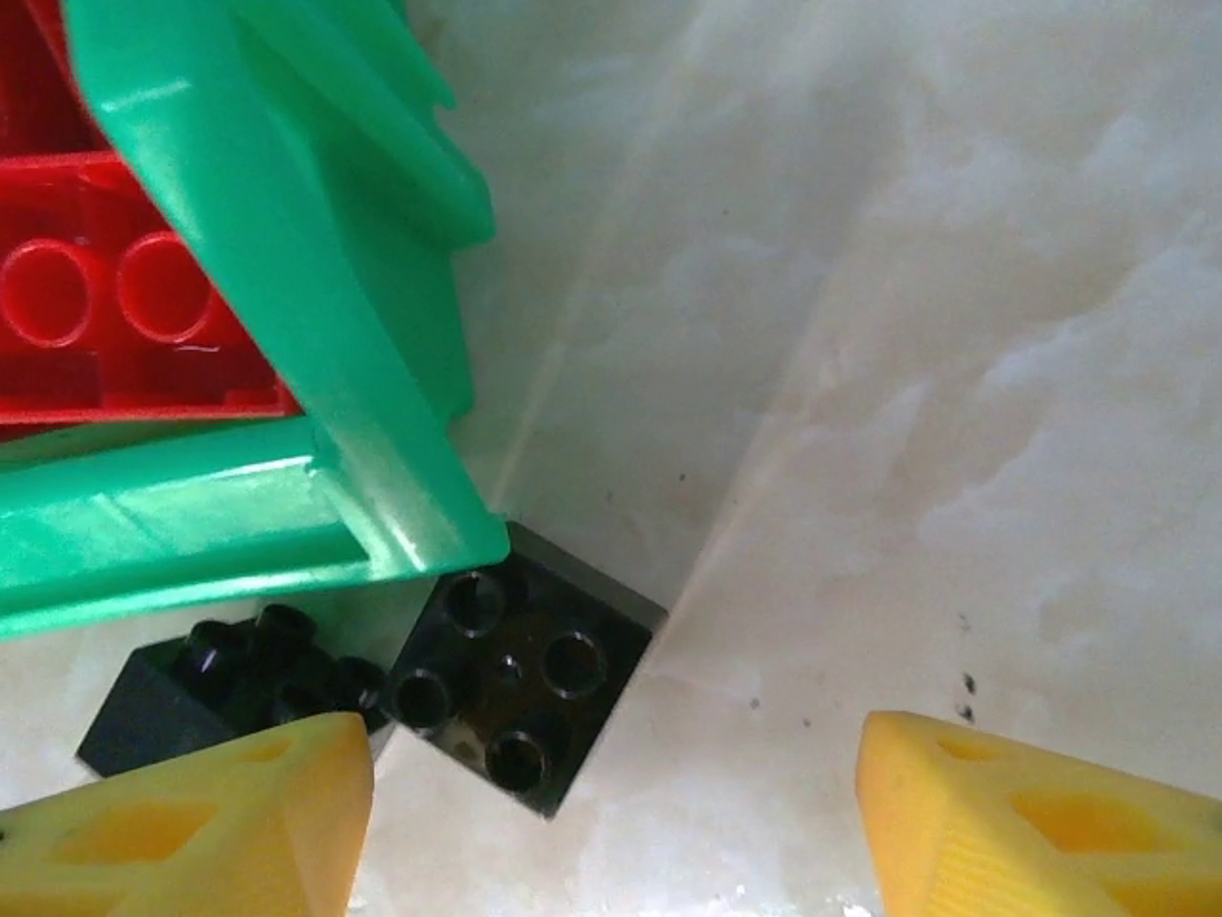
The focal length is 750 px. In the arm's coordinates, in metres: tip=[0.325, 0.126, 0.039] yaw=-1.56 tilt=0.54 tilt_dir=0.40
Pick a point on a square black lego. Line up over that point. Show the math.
Square black lego: at (516, 679)
Where the gripper would land: (656, 691)
Error right in the image: about -0.016 m
Error up in the image: about 0.006 m
Image right, in the arm's axes = (cos(yaw), sin(yaw)) = (cos(-1.56), sin(-1.56)) = (0.011, -1.000)
Image up, in the arm's axes = (-sin(yaw), cos(yaw)) = (1.000, 0.011)
Move = error right * image right + error up * image up = -0.016 * (0.011, -1.000) + 0.006 * (1.000, 0.011) = (0.006, 0.016) m
New position = tip + move = (0.325, 0.126) + (0.006, 0.016) = (0.331, 0.142) m
Distance to move = sqrt(0.006^2 + 0.016^2) = 0.017 m
Lined up before moving (within 0.02 m)? 0.017 < 0.02, so yes
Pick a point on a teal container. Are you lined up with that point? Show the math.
Teal container: at (354, 354)
Where the gripper would land: (656, 691)
Error right in the image: about -0.019 m
Error up in the image: about 0.045 m
Image right, in the arm's axes = (cos(yaw), sin(yaw)) = (cos(-1.56), sin(-1.56)) = (0.011, -1.000)
Image up, in the arm's axes = (-sin(yaw), cos(yaw)) = (1.000, 0.011)
Move = error right * image right + error up * image up = -0.019 * (0.011, -1.000) + 0.045 * (1.000, 0.011) = (0.045, 0.019) m
New position = tip + move = (0.325, 0.126) + (0.045, 0.019) = (0.370, 0.145) m
Distance to move = sqrt(0.045^2 + 0.019^2) = 0.049 m
Lined up (within 0.02 m)? 0.049 >= 0.02, so no
